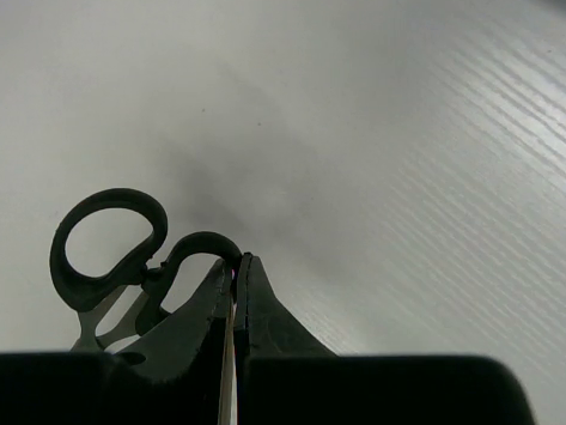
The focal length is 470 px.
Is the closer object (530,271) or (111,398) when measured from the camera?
(111,398)

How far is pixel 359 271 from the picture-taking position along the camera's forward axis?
197 mm

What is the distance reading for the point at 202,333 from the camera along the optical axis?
8.6cm

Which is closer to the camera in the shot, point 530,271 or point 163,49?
point 530,271

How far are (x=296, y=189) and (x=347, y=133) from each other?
0.031m

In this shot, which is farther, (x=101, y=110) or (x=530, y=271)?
(x=101, y=110)

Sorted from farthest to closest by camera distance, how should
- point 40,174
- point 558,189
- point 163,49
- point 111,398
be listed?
point 40,174 > point 163,49 > point 558,189 > point 111,398

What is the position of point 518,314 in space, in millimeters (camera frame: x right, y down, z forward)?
(89, 39, 184)

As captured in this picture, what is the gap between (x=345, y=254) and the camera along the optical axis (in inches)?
7.77

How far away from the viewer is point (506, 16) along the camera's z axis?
0.569ft

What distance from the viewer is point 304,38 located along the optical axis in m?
0.192

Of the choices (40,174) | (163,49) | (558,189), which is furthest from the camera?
(40,174)

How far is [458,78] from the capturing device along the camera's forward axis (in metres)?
0.180

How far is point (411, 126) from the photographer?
0.609ft

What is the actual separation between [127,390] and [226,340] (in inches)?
1.97

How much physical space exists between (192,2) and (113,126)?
6.7 centimetres

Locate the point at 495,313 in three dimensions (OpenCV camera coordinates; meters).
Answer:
(0.081, 0.039, 0.186)

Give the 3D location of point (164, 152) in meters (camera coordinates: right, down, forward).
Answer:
(-0.054, -0.027, 0.212)

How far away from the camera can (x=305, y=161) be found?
197mm

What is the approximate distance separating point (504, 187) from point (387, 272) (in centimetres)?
5.4

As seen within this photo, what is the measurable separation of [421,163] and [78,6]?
0.564 feet

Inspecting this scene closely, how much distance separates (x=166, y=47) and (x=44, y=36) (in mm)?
67

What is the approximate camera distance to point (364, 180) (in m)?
0.192
